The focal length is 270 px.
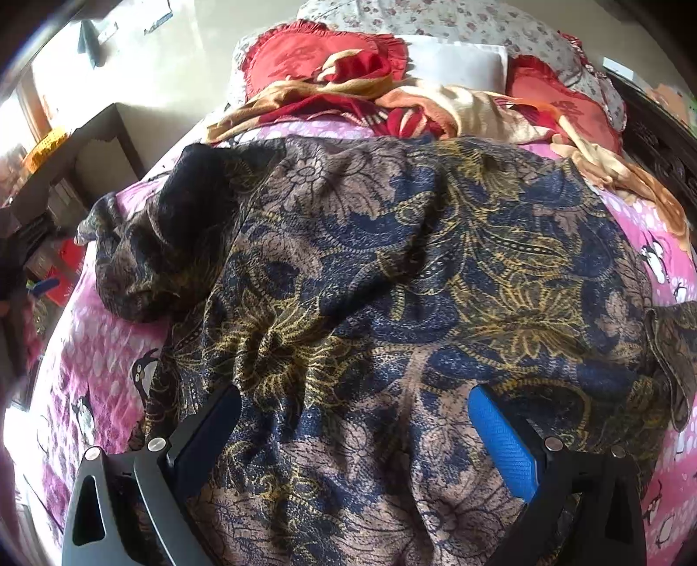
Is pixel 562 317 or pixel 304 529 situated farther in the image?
pixel 562 317

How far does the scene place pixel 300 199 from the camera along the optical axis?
17.4 cm

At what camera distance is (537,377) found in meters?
0.110

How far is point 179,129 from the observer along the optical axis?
3.368ft

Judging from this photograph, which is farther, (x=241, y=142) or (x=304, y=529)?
(x=241, y=142)

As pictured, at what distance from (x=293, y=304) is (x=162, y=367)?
108 mm

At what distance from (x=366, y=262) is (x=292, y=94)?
22.6cm

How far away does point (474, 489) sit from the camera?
10.1cm

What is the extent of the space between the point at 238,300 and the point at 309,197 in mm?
84

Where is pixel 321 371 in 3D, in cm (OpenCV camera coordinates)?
(-1.6, 5.0, 14.7)

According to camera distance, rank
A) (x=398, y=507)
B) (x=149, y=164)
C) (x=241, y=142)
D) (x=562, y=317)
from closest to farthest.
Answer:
(x=398, y=507), (x=562, y=317), (x=241, y=142), (x=149, y=164)

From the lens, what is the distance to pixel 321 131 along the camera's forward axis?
0.244m

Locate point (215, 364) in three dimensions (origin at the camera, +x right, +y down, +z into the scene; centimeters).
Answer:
(-8.2, 4.8, 14.5)

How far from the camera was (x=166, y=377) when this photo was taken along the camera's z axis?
0.147 meters

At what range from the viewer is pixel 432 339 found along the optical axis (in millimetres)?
146

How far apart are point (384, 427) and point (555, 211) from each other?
19.0 cm

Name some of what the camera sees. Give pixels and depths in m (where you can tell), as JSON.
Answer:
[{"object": "dark blue-and-gold floral garment", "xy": [392, 283], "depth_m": 0.164}, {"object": "pink penguin-print blanket", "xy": [99, 349]}]

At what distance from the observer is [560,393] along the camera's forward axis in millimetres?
103
